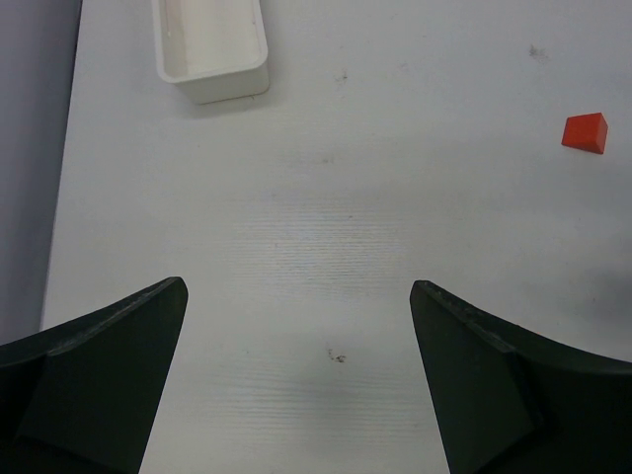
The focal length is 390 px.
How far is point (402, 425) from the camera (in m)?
0.33
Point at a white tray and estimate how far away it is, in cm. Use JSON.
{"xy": [211, 44], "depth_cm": 39.8}
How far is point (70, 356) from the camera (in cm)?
7.9
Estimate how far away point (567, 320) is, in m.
0.34
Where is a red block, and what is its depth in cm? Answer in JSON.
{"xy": [587, 130], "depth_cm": 35.1}
